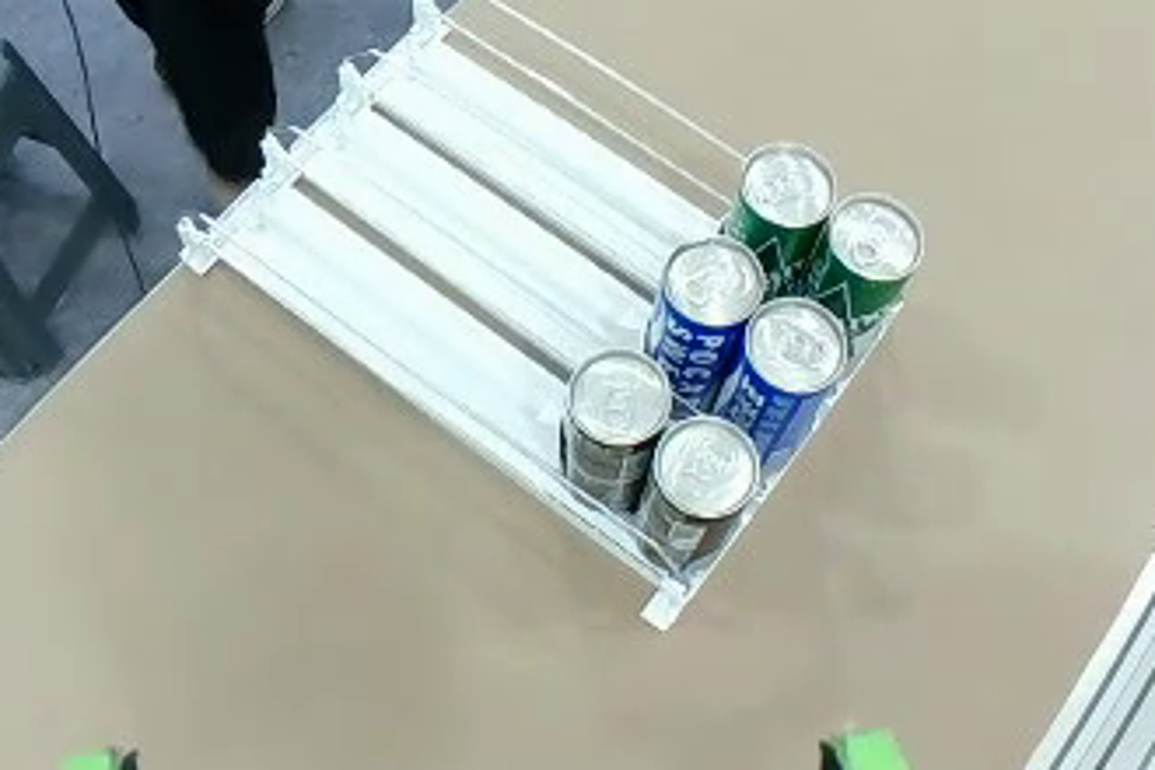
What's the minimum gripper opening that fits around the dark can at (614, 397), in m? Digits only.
0.044
